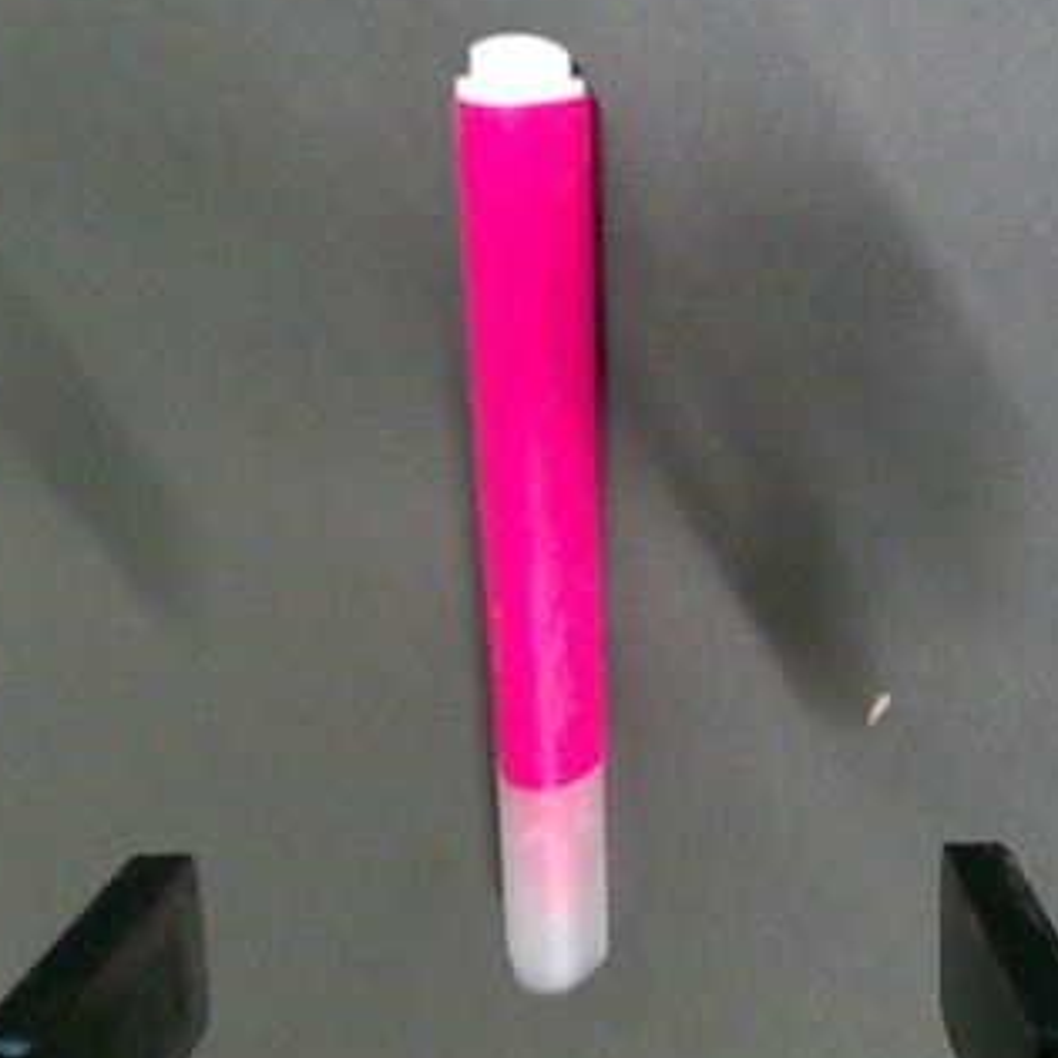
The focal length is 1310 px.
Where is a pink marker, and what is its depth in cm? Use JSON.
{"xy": [525, 159], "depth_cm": 14.6}
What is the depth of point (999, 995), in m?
0.126
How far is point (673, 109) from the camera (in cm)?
15.3
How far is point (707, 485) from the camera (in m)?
0.169
